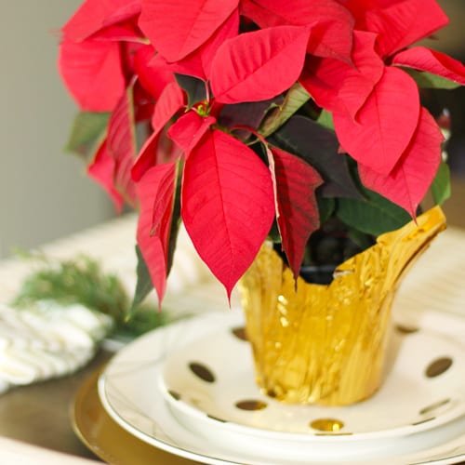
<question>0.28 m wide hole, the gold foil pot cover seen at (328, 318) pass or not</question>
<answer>yes</answer>
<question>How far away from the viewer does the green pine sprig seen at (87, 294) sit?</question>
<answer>That's 111.3 cm.</answer>
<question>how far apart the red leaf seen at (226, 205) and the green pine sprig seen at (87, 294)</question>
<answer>Roughly 43.1 cm in a straight line.</answer>
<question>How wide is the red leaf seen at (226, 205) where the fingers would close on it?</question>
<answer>Roughly 5.5 cm.</answer>
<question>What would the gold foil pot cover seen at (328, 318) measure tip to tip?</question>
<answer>I'd put the gold foil pot cover seen at (328, 318) at 18.1 cm.</answer>
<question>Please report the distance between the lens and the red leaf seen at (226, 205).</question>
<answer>71.0 cm.</answer>
